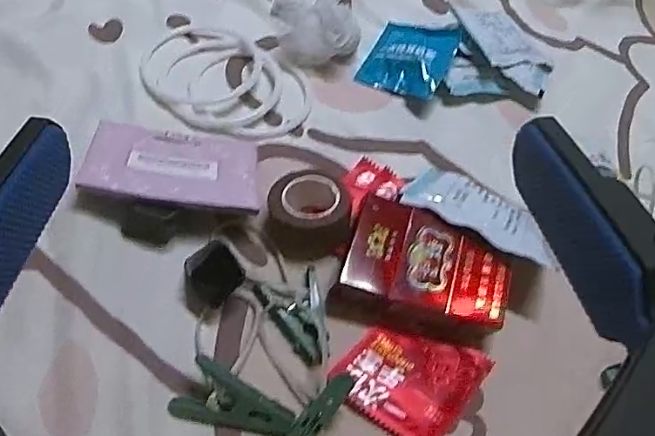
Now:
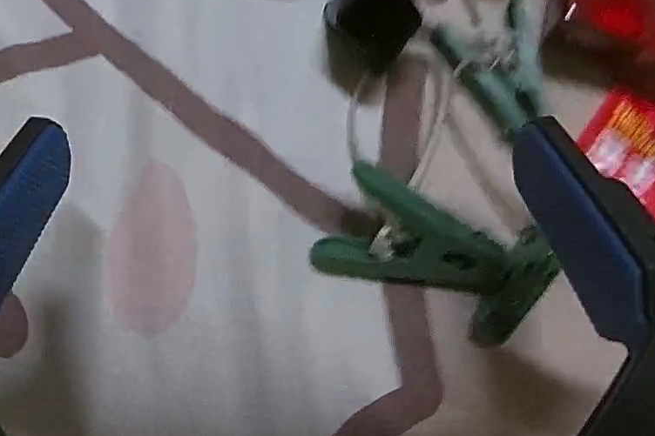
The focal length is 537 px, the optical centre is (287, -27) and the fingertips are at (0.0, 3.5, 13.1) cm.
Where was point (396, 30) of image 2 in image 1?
[230, 280]
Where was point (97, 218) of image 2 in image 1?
[33, 370]
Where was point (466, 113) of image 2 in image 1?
[271, 333]
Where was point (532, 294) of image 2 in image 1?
out of view
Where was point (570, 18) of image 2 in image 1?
[343, 282]
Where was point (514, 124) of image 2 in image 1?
[302, 342]
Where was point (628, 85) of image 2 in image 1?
[389, 323]
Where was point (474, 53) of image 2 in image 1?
[279, 299]
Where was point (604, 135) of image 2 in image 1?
[365, 353]
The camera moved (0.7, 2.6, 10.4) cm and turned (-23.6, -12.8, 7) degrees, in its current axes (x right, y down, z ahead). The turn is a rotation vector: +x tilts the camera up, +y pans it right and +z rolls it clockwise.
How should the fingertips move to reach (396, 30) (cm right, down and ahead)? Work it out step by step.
In image 1: (230, 280)
Lens distortion: too large to triangulate
Depth by eye ≈ 15.0 cm
Right of the camera = (x - centre x) × depth / focal length = (396 - 287) × 15.0 / 537 = 3.0 cm
Down from the camera = (y - centre y) × depth / focal length = (30 - (-27)) × 15.0 / 537 = 1.6 cm
From the fingertips = (right, down, depth) - fingertips = (3.0, 1.6, 15.0) - (0.0, 3.5, 13.1) = (3.0, -1.9, 1.9) cm
Is that point where the fingertips would close? no
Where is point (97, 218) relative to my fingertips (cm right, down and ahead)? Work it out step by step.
In image 1: (33, 370)
Lens distortion: too large to triangulate
Depth by eye ≈ 13.6 cm
Right of the camera ≈ -5.5 cm
Down from the camera ≈ 7.0 cm
From the fingertips = (right, down, depth) - fingertips = (-5.5, 7.0, 13.6) - (0.0, 3.5, 13.1) = (-5.5, 3.5, 0.5) cm
Is that point where the fingertips would close? no
